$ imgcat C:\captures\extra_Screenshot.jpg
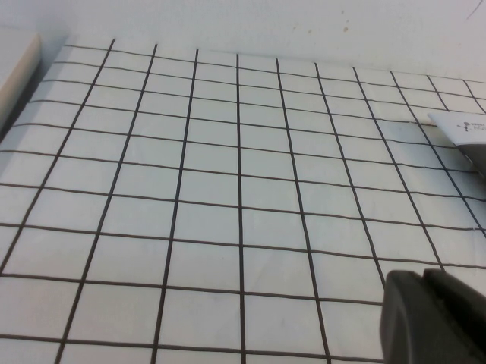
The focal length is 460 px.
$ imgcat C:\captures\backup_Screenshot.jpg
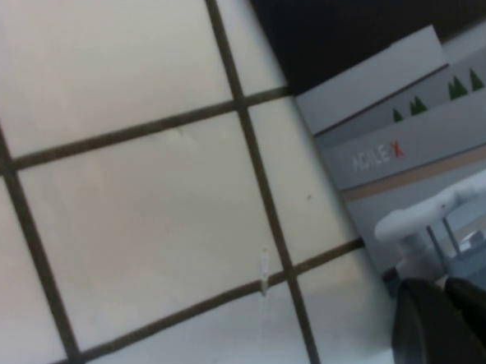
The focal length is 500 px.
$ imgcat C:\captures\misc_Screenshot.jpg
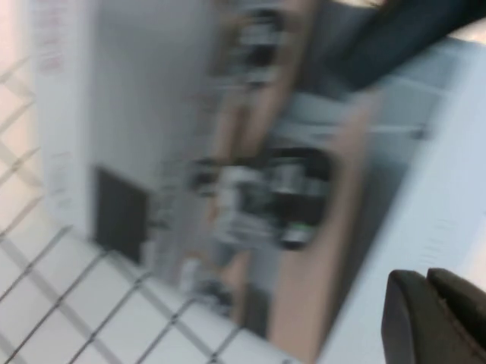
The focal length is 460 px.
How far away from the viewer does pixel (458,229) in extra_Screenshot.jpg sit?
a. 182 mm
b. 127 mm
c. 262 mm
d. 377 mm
d. 377 mm
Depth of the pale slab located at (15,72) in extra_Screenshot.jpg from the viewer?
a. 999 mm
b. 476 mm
b. 476 mm
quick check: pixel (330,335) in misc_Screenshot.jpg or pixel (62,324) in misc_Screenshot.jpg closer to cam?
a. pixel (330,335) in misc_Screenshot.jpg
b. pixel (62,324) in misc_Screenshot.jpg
a. pixel (330,335) in misc_Screenshot.jpg
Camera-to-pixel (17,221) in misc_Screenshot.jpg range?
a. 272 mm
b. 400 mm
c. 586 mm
b. 400 mm
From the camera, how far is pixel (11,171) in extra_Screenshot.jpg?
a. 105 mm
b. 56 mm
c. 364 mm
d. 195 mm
c. 364 mm
